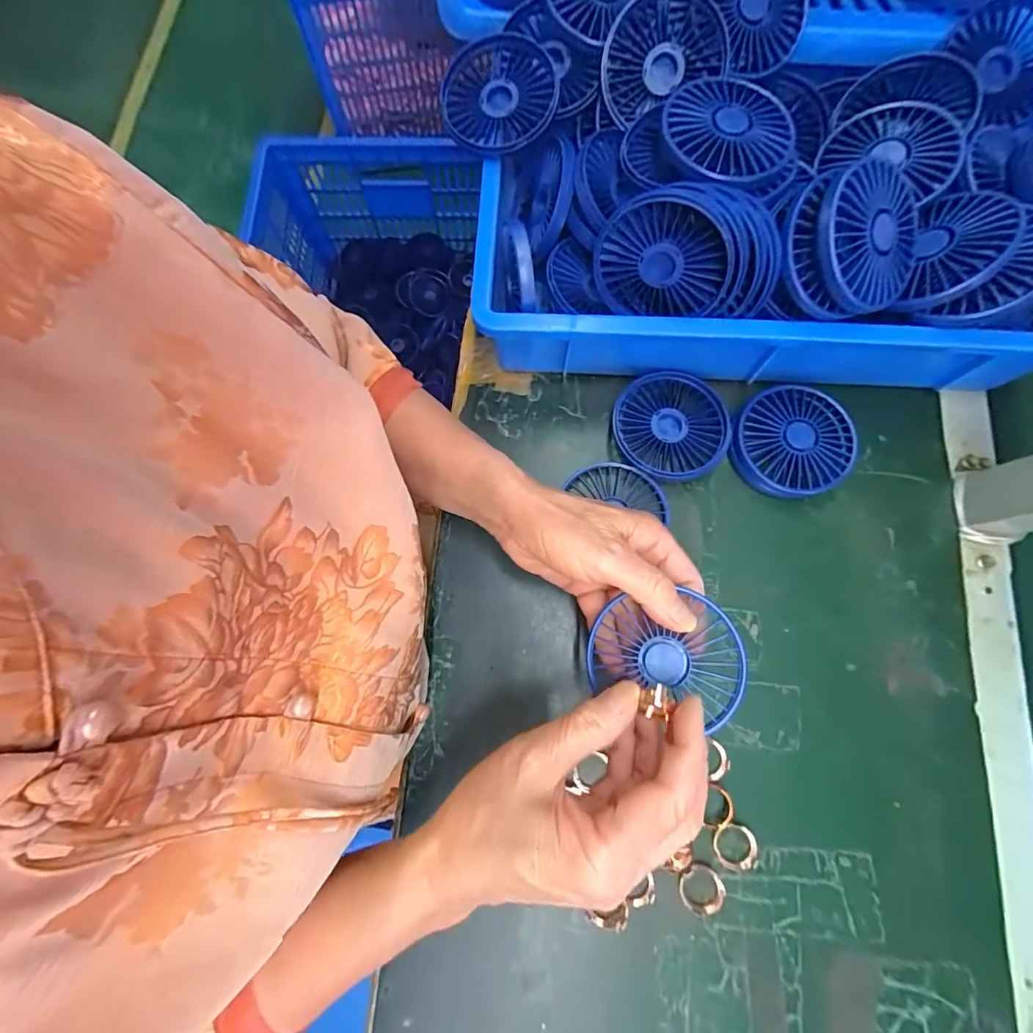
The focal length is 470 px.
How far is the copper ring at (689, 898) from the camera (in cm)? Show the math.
Edge pixels: (701, 861), (701, 915)
Physical size: about 3.6 cm
Size in pixels = 915 - 861 = 54 px
Depth = focal length * physical size / size in pixels = 470 * 3.6 / 54 = 31.3 cm
